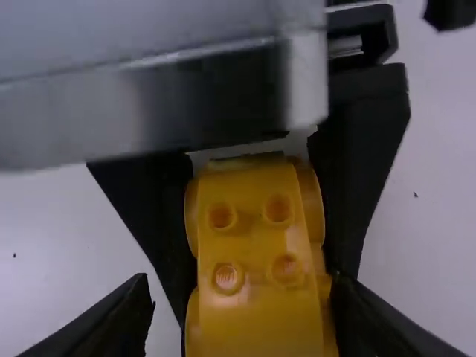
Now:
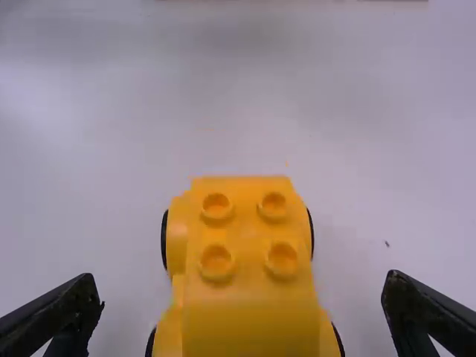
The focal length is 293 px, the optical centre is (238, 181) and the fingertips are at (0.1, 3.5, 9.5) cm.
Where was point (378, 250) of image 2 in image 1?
[406, 201]
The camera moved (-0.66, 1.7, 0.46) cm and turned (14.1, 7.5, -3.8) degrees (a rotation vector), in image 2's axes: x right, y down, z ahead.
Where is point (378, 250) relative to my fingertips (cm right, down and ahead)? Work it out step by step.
In image 1: (406, 201)
Lens distortion: small
Corrected for the turn = (406, 201) rotated by (-14.1, -7.5, 3.8) degrees = (361, 282)
Shift in y = 282 - 250 = 32 px
Pixels from centre = 282 - 181 = 101 px
Depth = (focal length × move down - pixels from centre × move ahead) / shift = (293 × 1.7 - 101 × 0.46) / 32 = (498.1 - 46.46) / 32 = 451.64 / 32 = 14.1 cm
Right of the camera = (x - centre x) × depth / focal length = (378 - 238) × 14.1 / 293 = 6.7 cm
Down from the camera = (y - centre y) × depth / focal length = (250 - 181) × 14.1 / 293 = 3.3 cm
From the fingertips = (right, down, depth) - fingertips = (6.7, 3.3, 14.1) - (0.1, 3.5, 9.5) = (6.6, -0.2, 4.6) cm
Is that point where the fingertips would close? no
